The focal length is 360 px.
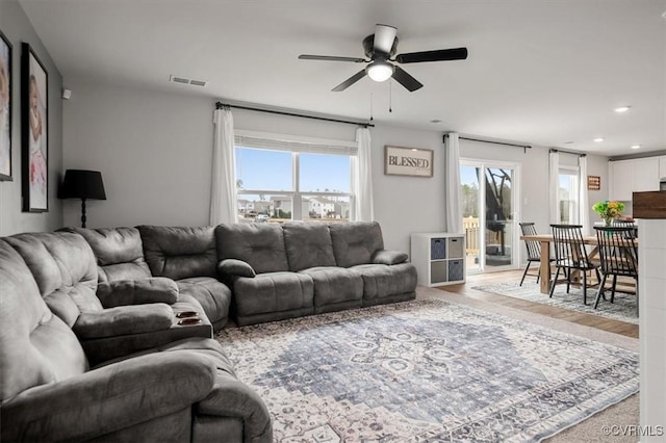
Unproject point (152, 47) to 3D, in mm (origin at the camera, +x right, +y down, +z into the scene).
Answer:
(-1496, -1445, 3012)

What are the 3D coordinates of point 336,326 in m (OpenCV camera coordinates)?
(0.03, 1.00, 3.46)

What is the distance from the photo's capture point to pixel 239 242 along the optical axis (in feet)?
13.4

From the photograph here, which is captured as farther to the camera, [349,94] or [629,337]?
[349,94]

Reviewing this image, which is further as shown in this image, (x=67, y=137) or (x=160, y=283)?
(x=67, y=137)

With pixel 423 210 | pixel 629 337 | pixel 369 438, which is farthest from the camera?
pixel 423 210

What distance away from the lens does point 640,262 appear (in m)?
1.39

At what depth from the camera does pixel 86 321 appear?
1.75m

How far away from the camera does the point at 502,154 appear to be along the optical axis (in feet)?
22.6

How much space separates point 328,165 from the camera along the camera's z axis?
5316 mm

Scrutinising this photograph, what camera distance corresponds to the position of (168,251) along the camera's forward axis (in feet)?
12.2

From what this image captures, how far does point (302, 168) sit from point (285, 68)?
1.81 metres

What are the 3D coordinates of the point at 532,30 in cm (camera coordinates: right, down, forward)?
(149, -143, 271)

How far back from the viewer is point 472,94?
13.8 feet

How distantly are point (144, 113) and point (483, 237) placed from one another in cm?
587

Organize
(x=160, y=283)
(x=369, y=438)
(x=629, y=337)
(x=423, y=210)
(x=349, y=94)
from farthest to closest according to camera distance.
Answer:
(x=423, y=210)
(x=349, y=94)
(x=629, y=337)
(x=160, y=283)
(x=369, y=438)

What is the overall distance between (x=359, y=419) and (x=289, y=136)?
377cm

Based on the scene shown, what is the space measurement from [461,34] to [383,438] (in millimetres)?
2777

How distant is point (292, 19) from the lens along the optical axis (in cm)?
257

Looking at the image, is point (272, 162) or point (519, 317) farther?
point (272, 162)

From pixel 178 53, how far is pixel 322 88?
1520mm

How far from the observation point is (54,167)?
340 centimetres

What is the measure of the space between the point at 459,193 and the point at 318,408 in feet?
16.3
